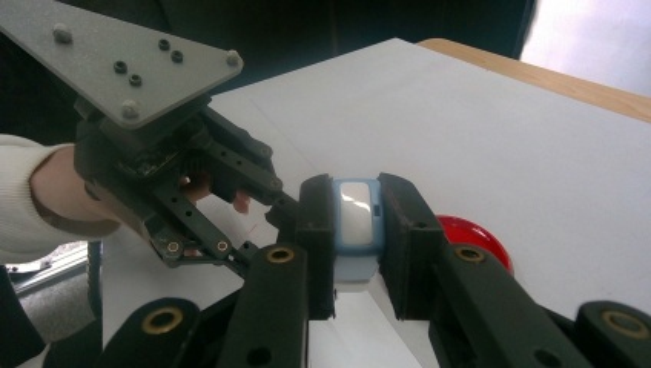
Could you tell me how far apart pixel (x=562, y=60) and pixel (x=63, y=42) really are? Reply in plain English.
About 187.4 cm apart.
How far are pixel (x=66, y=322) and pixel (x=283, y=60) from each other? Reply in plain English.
Around 109.7 cm.
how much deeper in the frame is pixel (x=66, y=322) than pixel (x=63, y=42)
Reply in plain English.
Pixel (x=66, y=322) sits 87.9 cm further back.
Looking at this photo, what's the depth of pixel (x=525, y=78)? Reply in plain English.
Around 46.3 cm.
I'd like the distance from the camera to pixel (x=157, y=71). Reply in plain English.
13.0 cm or so.
